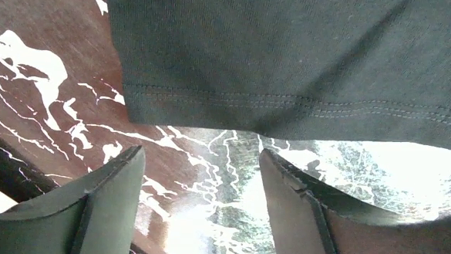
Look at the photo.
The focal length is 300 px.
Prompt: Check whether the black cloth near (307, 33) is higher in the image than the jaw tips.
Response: Yes.

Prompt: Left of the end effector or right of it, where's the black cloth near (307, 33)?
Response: Pretty sure it's right.

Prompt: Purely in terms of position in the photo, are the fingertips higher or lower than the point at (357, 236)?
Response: The fingertips are higher in the photo.

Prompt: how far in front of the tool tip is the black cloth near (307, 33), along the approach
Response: 21 millimeters ahead.

